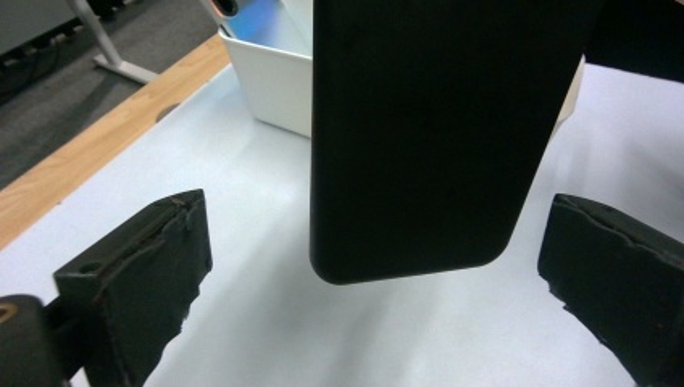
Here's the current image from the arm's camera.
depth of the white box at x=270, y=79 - 300 mm
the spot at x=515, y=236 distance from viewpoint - 271 mm
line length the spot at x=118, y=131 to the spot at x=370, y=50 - 417 mm
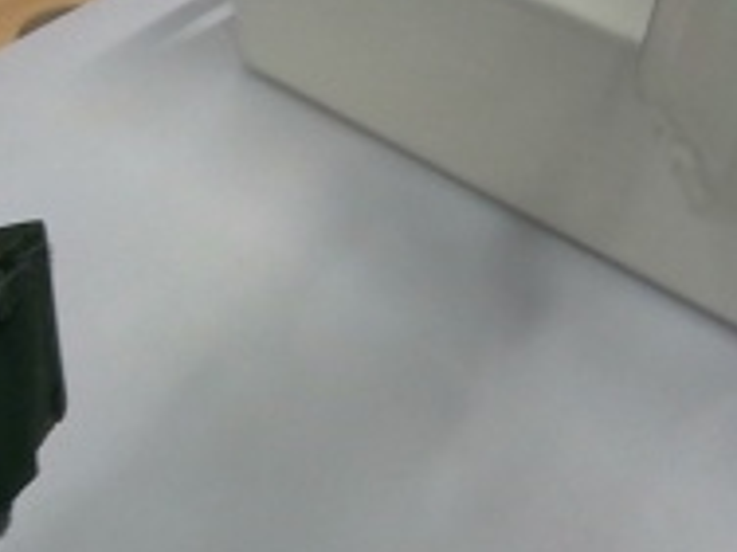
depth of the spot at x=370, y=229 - 321 mm
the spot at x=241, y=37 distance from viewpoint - 363 mm
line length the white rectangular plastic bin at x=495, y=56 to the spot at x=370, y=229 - 81 mm
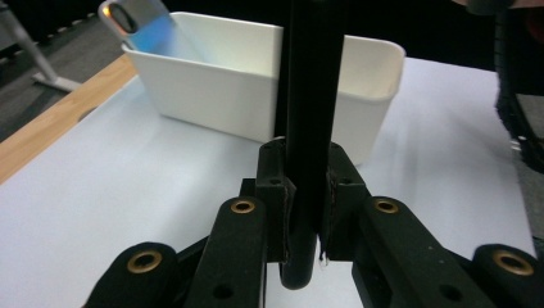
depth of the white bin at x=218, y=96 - 283 mm
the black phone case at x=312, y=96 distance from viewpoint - 66 mm
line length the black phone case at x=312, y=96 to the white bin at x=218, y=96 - 230 mm
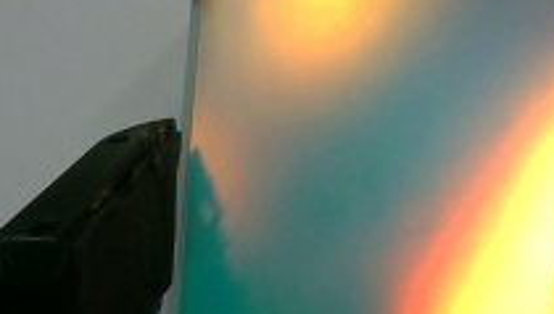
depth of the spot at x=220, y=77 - 92 mm
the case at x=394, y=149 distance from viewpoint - 84 mm
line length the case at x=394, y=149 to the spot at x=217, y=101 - 28 mm
